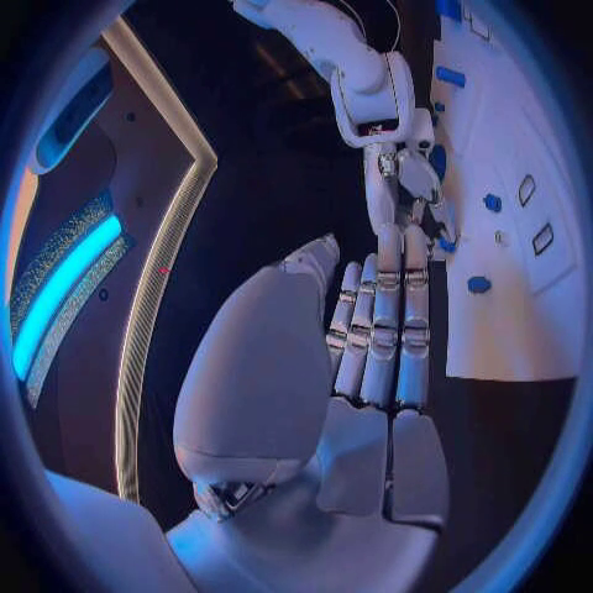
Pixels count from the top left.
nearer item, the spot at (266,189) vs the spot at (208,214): spot at (266,189)
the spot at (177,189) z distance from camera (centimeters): 105.0
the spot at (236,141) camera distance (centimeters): 123.0
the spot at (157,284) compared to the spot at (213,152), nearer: spot at (157,284)
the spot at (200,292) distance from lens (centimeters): 90.8
